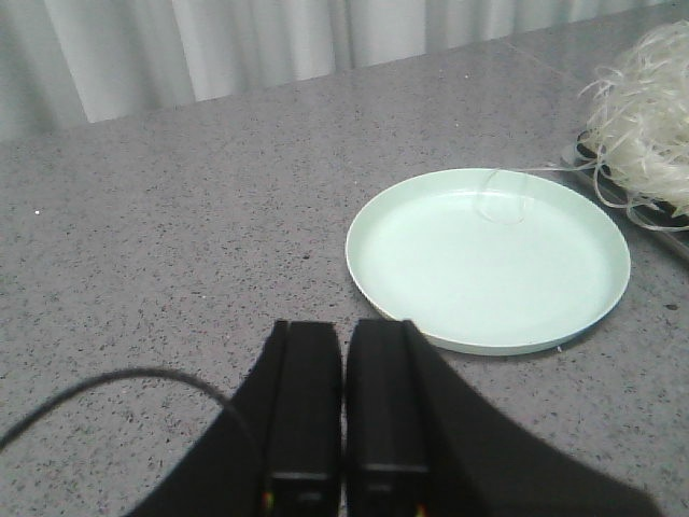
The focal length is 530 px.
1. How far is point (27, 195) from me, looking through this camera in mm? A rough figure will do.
502
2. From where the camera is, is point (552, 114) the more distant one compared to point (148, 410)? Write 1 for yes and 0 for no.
1
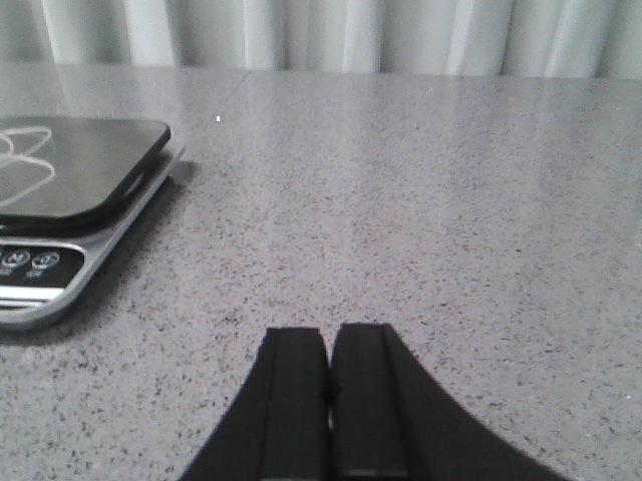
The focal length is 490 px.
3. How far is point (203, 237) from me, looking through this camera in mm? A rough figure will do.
301
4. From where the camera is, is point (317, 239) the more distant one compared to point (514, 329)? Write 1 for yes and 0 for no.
1
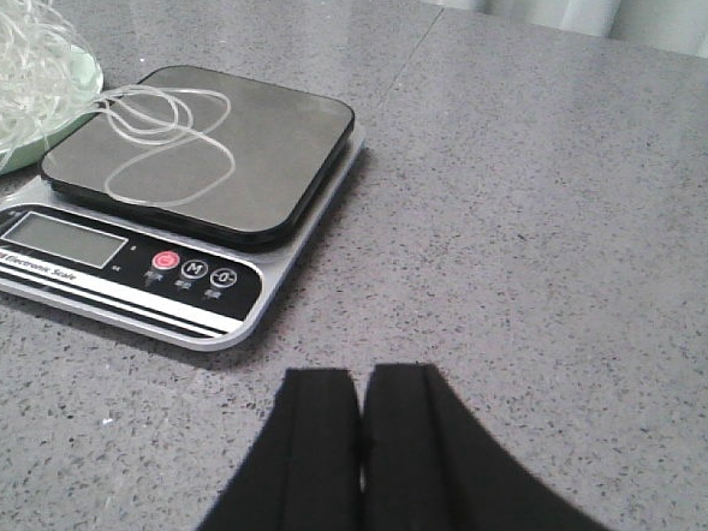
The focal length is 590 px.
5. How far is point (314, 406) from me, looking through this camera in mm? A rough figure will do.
96
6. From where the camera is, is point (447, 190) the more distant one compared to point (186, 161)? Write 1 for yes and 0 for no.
1
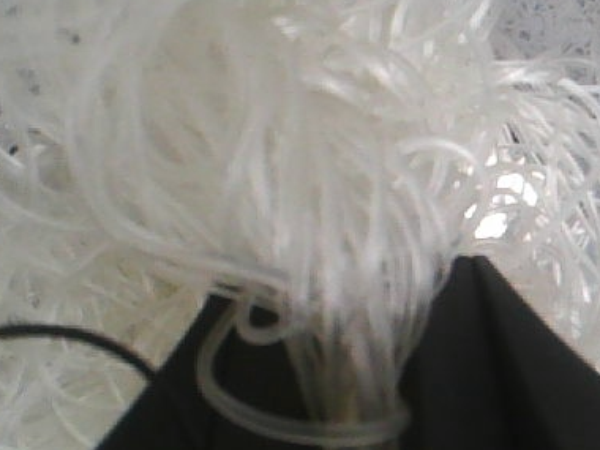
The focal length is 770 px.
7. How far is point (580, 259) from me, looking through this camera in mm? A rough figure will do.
157
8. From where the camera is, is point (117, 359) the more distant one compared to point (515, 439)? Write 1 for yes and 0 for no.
1
